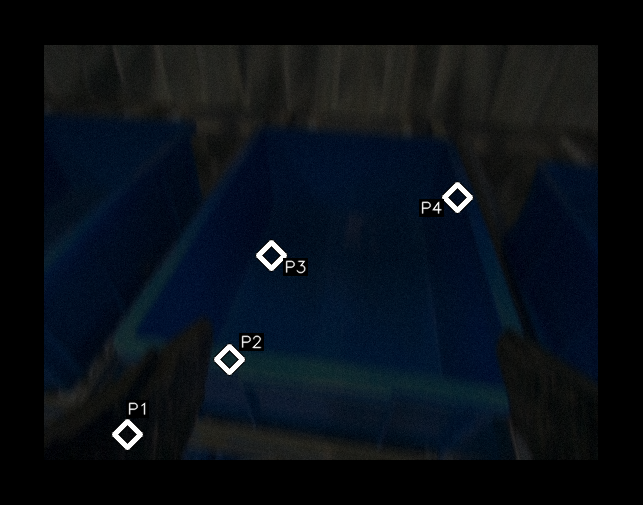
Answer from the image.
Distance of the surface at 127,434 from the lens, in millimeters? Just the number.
64
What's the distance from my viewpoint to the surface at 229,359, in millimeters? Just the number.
276
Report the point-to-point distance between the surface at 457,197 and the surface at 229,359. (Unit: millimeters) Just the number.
395
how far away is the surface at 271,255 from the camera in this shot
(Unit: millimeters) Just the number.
624
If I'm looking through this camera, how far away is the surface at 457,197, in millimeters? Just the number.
505
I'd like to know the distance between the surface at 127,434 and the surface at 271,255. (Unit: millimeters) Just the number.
564
